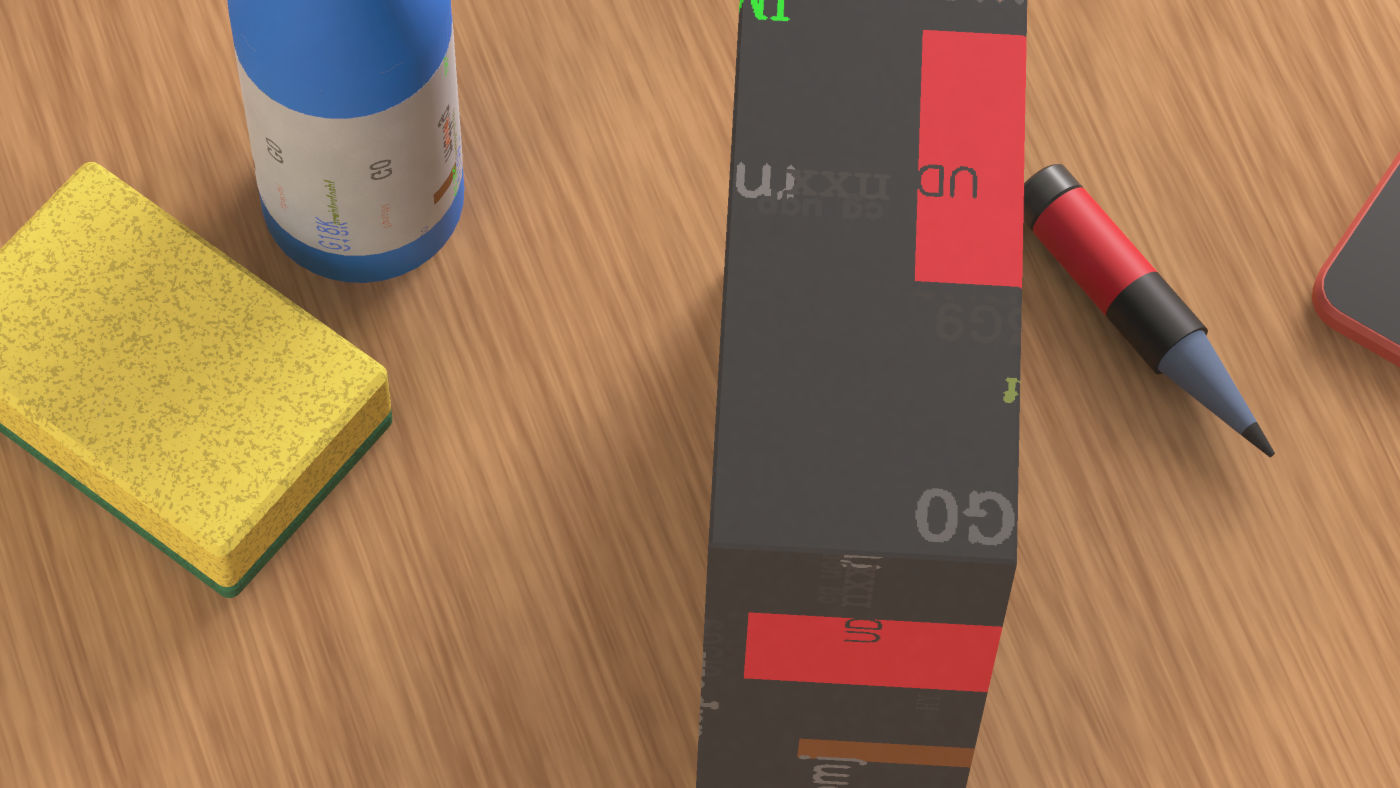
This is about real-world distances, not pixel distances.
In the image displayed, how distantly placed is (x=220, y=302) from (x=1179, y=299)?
244 millimetres

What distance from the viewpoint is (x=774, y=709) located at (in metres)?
0.836

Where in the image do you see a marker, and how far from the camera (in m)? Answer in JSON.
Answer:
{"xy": [1133, 295], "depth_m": 0.987}

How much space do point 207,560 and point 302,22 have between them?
137 mm

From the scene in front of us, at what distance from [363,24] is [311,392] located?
10.2cm

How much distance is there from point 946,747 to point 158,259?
0.253 metres

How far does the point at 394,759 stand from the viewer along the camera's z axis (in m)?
0.945

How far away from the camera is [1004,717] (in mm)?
953

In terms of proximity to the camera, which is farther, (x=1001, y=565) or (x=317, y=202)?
(x=317, y=202)

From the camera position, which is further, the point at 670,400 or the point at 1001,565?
the point at 670,400

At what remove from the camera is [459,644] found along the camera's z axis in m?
0.959

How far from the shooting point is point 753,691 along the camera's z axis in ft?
2.713

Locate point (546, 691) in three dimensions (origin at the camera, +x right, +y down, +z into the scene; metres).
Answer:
(-0.038, 0.073, 0.953)

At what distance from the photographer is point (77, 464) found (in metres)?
0.957

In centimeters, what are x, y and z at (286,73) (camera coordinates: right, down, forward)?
(-9.8, -7.6, 91.5)

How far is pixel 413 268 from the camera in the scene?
1004 millimetres

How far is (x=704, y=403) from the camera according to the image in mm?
989

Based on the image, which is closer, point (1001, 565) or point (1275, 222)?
point (1001, 565)
